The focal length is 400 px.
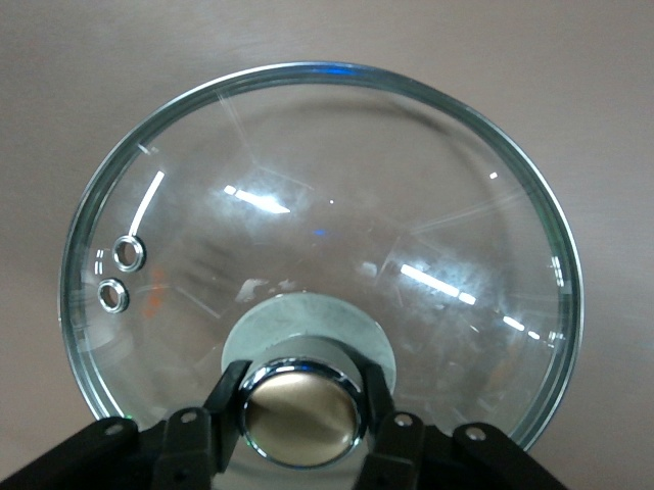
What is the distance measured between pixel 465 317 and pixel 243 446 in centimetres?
14.4

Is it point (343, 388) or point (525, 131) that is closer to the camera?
point (343, 388)

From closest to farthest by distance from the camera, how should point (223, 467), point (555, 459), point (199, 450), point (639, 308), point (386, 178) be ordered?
1. point (199, 450)
2. point (223, 467)
3. point (386, 178)
4. point (639, 308)
5. point (555, 459)

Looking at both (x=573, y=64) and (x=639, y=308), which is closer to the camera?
(x=573, y=64)

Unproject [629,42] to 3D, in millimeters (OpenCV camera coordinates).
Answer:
(139, -96, 182)

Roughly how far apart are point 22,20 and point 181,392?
0.665 feet

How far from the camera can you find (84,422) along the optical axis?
249mm

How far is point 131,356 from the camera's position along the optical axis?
0.200 m

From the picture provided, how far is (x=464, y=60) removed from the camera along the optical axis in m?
0.188

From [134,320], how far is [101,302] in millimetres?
17

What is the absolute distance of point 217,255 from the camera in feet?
0.630

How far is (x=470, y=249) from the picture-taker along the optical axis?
0.187 metres

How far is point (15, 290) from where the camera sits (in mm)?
229

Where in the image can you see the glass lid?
(338, 234)

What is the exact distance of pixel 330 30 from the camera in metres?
0.188

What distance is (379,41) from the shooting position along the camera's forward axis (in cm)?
18.8

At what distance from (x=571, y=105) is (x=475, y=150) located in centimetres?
5.9

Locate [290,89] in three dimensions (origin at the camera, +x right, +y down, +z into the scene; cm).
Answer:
(-1.7, -6.9, 17.0)
